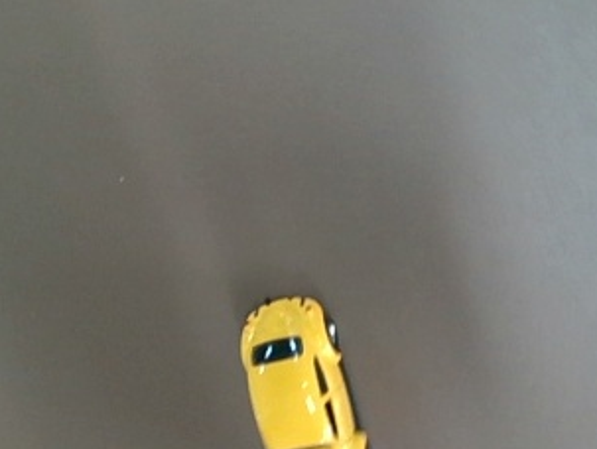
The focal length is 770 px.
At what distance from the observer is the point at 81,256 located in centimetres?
41.1

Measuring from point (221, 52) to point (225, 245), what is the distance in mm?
95

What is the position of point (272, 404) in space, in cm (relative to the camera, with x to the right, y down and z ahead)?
(-1.2, 8.5, 35.5)

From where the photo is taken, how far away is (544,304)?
0.355 metres

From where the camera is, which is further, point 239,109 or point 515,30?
point 239,109

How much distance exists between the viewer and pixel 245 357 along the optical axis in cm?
37.0

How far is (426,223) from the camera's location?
14.40 inches

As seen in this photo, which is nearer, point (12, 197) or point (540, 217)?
point (540, 217)

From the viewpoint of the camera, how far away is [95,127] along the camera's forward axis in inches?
15.88

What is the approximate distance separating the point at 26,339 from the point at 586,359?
0.296m

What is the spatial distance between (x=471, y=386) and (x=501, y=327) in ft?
0.108

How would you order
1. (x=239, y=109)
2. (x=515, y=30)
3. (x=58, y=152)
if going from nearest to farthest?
(x=515, y=30) → (x=239, y=109) → (x=58, y=152)

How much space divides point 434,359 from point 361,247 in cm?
6.6

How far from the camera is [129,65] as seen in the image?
39.6cm

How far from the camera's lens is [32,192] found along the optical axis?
0.415m

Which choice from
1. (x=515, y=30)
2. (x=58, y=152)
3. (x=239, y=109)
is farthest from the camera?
(x=58, y=152)

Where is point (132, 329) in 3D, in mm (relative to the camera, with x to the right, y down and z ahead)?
(-88, 57, 407)

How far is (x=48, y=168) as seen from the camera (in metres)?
0.411

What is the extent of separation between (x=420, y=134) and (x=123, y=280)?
0.172 metres

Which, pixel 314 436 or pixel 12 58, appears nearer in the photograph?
pixel 314 436

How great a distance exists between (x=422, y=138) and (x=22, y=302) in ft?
0.767

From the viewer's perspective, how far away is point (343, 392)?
370 millimetres

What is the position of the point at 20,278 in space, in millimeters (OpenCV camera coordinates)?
(-152, 30, 421)
